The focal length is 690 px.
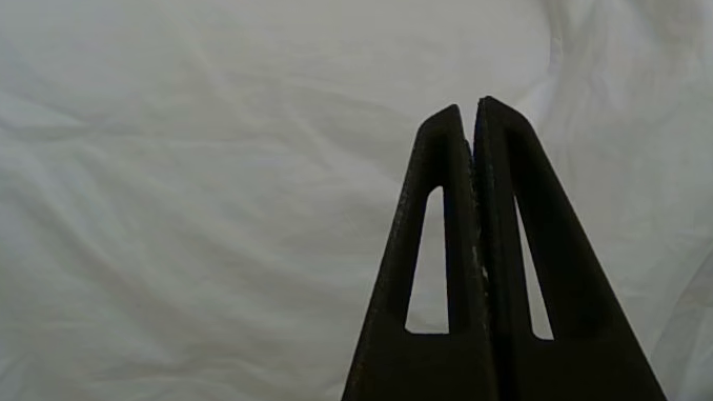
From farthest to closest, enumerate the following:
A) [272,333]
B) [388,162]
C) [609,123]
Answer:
[272,333]
[388,162]
[609,123]

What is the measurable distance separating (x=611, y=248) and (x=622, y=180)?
0.04m

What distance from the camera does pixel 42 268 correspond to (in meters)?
0.47

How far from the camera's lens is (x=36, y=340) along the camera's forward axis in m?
0.49

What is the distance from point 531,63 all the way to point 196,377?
1.000 feet

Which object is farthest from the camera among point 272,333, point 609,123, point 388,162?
point 272,333

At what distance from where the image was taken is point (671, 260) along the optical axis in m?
0.35

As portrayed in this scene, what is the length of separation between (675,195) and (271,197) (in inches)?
9.16

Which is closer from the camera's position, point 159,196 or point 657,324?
point 657,324

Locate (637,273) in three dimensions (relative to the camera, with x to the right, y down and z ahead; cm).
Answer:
(15.1, 3.9, 35.5)

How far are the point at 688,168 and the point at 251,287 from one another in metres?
0.27

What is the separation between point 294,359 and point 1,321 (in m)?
0.21

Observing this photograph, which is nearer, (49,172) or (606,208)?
(606,208)

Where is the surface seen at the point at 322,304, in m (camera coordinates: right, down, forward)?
(-0.020, 0.065, 0.438)

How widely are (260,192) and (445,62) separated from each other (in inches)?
5.44

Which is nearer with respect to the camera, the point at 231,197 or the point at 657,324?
the point at 657,324

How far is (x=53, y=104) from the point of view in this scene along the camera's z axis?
43.9 cm

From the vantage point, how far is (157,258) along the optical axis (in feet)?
1.46

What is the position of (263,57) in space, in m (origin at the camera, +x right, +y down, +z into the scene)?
(-0.057, -0.090, 0.425)

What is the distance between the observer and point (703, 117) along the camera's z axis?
34.2 cm

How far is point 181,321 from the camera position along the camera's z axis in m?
0.46

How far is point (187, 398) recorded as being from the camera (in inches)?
19.46

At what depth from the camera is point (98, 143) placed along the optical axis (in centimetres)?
43.8
